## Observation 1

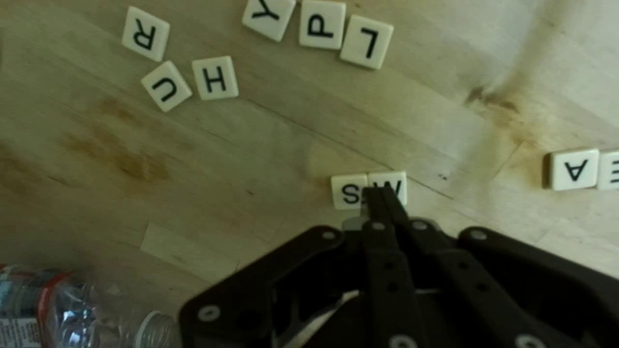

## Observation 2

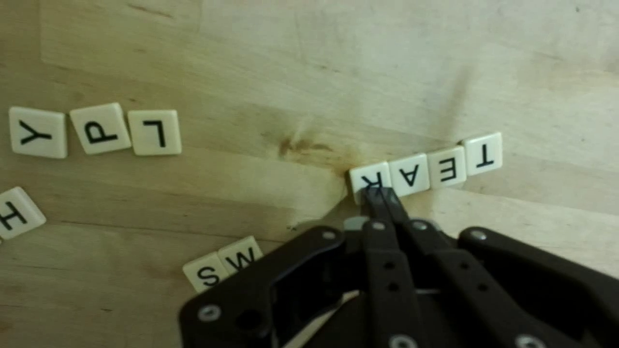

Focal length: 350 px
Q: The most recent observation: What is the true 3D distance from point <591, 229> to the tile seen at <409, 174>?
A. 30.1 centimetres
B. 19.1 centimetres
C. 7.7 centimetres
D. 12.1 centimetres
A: D
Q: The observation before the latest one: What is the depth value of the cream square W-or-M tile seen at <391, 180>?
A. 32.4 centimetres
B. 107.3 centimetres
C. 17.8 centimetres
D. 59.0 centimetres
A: C
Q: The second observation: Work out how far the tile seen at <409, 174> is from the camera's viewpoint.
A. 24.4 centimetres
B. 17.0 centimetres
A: B
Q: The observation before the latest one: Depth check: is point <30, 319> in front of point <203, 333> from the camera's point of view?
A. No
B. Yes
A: A
